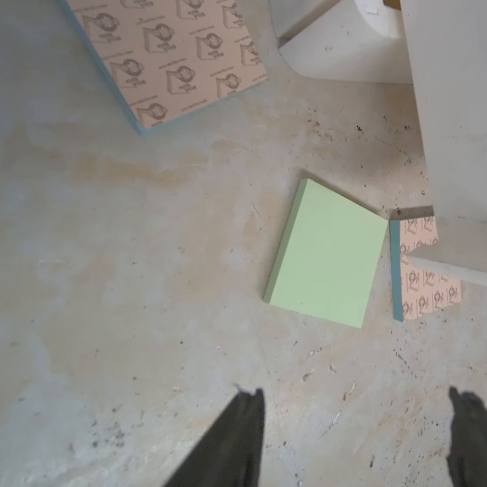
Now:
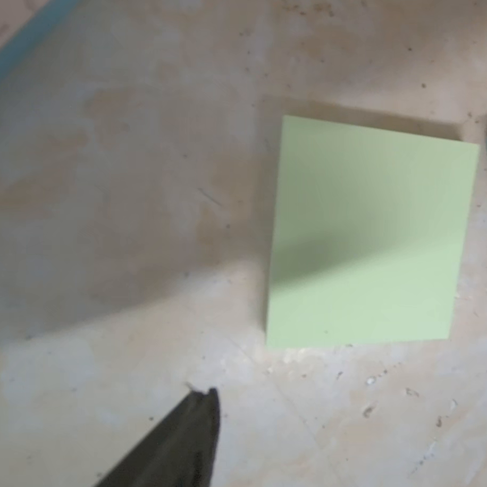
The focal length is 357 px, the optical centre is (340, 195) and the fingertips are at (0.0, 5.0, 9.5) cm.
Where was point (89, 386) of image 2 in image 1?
[154, 307]
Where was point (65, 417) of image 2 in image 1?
[132, 326]
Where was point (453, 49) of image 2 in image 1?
[380, 173]
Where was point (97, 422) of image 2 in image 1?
[148, 337]
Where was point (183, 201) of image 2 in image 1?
[242, 207]
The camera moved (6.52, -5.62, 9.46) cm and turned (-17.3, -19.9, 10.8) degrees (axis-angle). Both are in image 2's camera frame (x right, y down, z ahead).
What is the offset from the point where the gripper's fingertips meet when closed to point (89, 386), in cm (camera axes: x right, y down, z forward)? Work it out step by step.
Same point in image 1: (154, 307)
Lens distortion: small
Corrected for the turn = (154, 307) rotated by (17.3, 19.9, -10.8) degrees = (308, 207)
Shift in x = 308 - 89 = 219 px
Pixels from centre = 308 - 340 = -32 px
Depth = (focal length * move right - pixels from centre * move ahead) / shift = (357 * 6.52 - (-32) * 9.46) / 219 = (2327.64 - (-302.72)) / 219 = 2630.36 / 219 = 12.0 cm
Right of the camera ≈ -8.5 cm
Down from the camera ≈ 6.0 cm
From the fingertips = (right, down, depth) - fingertips = (-8.5, 6.0, 12.0) - (0.0, 5.0, 9.5) = (-8.5, 1.0, 2.5) cm
Between the fingers? no
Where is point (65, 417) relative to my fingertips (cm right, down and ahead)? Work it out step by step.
Same point in image 1: (132, 326)
Lens distortion: small
Corrected for the turn = (132, 326) rotated by (17.3, 19.9, -10.8) degrees = (296, 224)
Shift in x = 296 - 65 = 231 px
Pixels from centre = 296 - 340 = -44 px
Depth = (focal length * move right - pixels from centre * move ahead) / shift = (357 * 6.52 - (-44) * 9.46) / 231 = (2327.64 - (-416.24)) / 231 = 2743.88 / 231 = 11.9 cm
Right of the camera ≈ -9.2 cm
Down from the camera ≈ 6.9 cm
From the fingertips = (right, down, depth) - fingertips = (-9.2, 6.9, 11.9) - (0.0, 5.0, 9.5) = (-9.2, 1.9, 2.4) cm
Between the fingers? no
